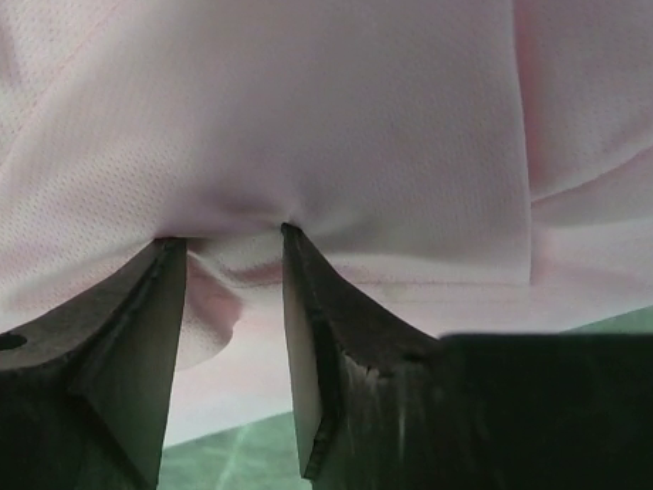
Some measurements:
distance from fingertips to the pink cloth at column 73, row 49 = 6 cm
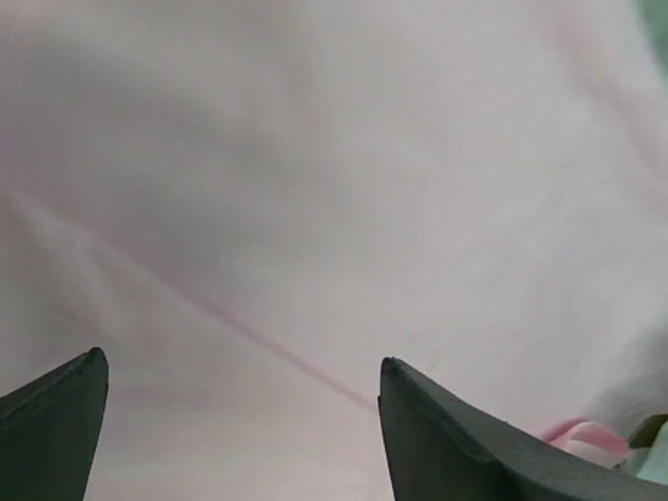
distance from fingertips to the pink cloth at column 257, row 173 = 9 cm
